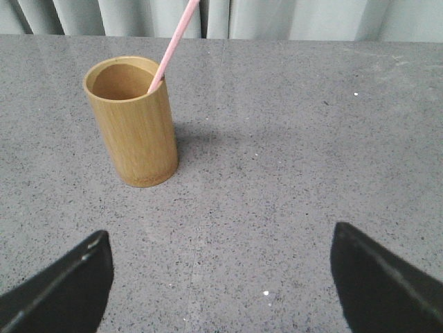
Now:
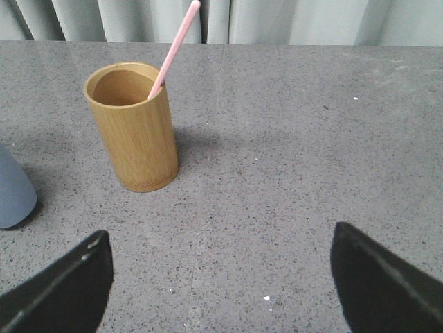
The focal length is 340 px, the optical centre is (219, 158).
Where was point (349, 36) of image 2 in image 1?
[349, 32]
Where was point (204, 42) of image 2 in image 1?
[204, 37]
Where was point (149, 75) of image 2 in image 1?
[148, 70]
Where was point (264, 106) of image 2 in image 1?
[264, 101]
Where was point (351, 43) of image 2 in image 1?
[351, 38]
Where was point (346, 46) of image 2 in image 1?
[346, 41]
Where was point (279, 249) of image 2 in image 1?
[278, 244]
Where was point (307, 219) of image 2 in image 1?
[307, 215]
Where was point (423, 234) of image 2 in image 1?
[422, 230]
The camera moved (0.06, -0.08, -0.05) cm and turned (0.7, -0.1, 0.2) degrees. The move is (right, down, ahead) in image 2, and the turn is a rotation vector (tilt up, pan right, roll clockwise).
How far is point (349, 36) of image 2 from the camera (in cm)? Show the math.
Same point in image 1: (349, 32)
Lens distortion: small
With the camera's turn undone = (349, 32) rotated by (-0.7, 0.1, -0.2) degrees = (349, 36)
Parallax in x = 349 - 349 = 0 px, too small to triangulate
Estimated depth: about 63.4 cm
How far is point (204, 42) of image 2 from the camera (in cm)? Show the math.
Same point in image 1: (204, 37)
Lens distortion: small
With the camera's turn undone = (204, 37) rotated by (-0.7, 0.1, -0.2) degrees = (204, 42)
Parallax in x = 204 - 204 = 0 px, too small to triangulate
Estimated depth: about 67.8 cm
